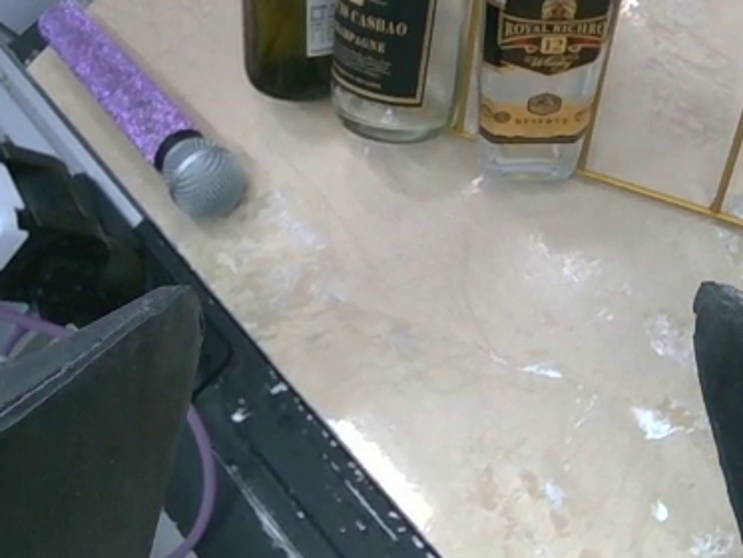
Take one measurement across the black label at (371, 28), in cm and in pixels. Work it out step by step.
True size ≈ 5.7 cm
Edges: (336, 25), (431, 35)
Apparent size = √((431 - 336)² + (35 - 25)²) = 96 px
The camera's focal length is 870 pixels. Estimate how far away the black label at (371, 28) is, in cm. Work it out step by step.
Depth = focal length × true size / apparent size = 870 × 5.7 / 96 = 51.7 cm
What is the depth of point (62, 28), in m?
0.68
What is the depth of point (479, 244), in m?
0.56
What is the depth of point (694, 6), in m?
0.57
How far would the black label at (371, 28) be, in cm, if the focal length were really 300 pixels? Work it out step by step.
Depth = focal length × true size / apparent size = 300 × 5.7 / 96 = 17.8 cm
